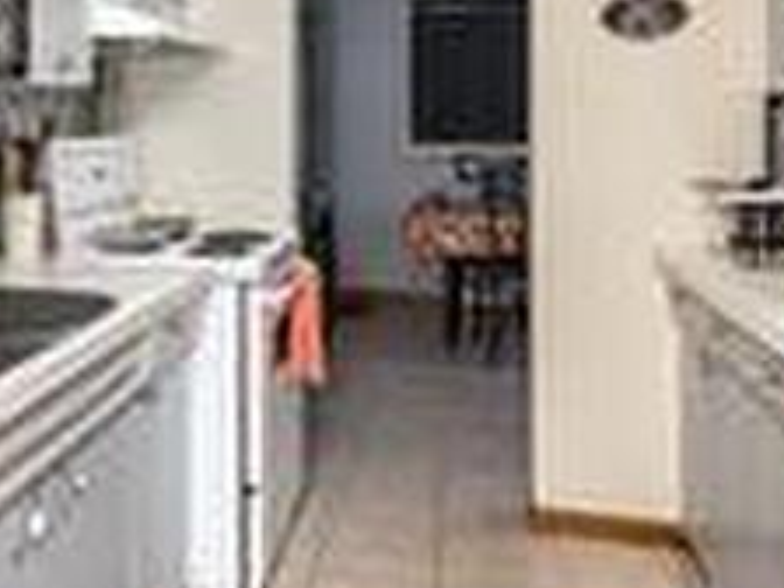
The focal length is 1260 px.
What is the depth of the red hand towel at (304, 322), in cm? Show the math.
Edge pixels: (305, 257), (304, 386)
True size ≈ 38.1 cm
Size in the image = √((305 − 304)² + (386 − 257)²) = 129 px
Distance from the camera = focal length × true size ÷ size in the image = 1260 × 38.1 ÷ 129 = 372.1 cm
